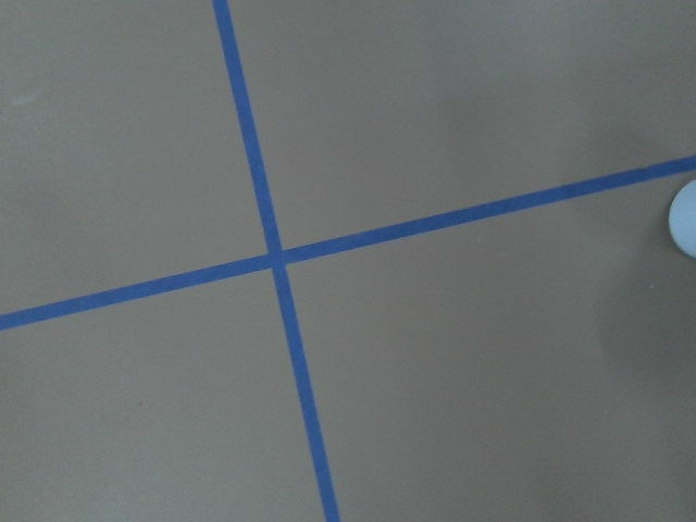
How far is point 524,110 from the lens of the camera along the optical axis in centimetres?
36.6

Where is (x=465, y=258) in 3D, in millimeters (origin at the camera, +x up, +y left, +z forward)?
(4, -85, 363)

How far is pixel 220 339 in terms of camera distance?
1.164 ft

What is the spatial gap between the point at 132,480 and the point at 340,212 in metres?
0.238

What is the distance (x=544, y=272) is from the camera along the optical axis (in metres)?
0.366

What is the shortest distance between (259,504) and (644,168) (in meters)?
0.368

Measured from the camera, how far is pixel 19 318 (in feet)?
1.139

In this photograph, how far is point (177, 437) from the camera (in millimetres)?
355

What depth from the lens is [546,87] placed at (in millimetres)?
367

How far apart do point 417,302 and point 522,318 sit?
7.8cm

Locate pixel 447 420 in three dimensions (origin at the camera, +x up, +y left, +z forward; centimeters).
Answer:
(-11.3, -7.1, 36.2)

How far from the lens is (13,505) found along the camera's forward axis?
34.9cm

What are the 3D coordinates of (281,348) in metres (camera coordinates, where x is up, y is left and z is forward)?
(-0.060, 0.047, 0.356)

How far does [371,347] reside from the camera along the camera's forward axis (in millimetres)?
360

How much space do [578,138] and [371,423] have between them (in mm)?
255

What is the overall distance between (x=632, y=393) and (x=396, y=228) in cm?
21.1

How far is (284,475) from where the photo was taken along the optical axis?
35.7 cm

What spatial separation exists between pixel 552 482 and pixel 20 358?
1.273 feet
